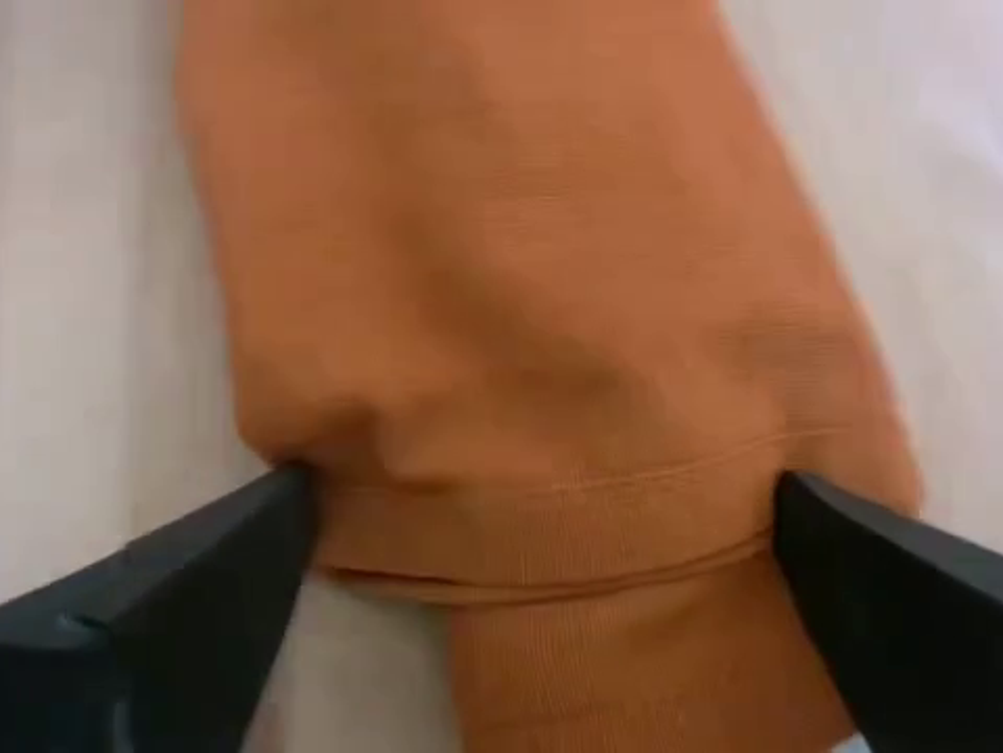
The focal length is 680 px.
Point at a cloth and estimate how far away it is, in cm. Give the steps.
Position in the image: (552, 341)
Edge pixels: (235, 376), (880, 376)
Apparent size = 880 - 235 = 645 px
Real size: about 10.3 cm
Depth = focal length * real size / apparent size = 680 * 10.3 / 645 = 10.9 cm
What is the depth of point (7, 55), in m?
0.121
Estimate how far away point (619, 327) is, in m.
0.103
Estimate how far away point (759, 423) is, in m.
0.106
